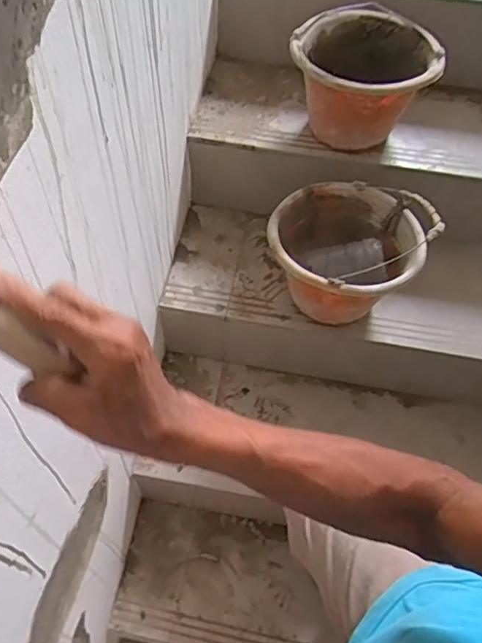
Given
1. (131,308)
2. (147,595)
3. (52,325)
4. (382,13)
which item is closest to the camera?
(52,325)

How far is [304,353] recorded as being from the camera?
1070 millimetres

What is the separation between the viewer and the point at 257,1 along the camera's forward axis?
3.508 feet

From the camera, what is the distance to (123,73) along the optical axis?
0.649 meters

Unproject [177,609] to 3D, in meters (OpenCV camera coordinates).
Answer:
(-0.123, 0.561, 1.048)

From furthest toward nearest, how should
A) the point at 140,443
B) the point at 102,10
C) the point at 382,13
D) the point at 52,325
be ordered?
1. the point at 382,13
2. the point at 102,10
3. the point at 140,443
4. the point at 52,325

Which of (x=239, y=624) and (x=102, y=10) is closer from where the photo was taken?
(x=102, y=10)

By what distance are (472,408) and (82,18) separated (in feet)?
3.057

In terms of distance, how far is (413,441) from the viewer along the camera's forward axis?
108.5cm

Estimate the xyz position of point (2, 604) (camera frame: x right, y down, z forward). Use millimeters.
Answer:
(-246, 292, 550)

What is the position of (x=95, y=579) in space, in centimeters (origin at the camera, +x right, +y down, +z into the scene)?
(-24.2, 42.7, 88.8)

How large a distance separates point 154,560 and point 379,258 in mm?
748

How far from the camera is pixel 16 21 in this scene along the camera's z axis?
415 millimetres

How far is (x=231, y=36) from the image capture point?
1.147 metres

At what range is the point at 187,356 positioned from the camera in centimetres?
114.3

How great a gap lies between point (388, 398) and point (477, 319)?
0.776 ft

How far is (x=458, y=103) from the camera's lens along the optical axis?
41.73 inches

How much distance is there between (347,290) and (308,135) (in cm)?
33.8

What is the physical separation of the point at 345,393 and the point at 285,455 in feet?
2.452

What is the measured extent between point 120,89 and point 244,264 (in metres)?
0.490

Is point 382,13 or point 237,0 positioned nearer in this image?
point 382,13

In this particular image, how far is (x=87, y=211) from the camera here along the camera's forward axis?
615 millimetres
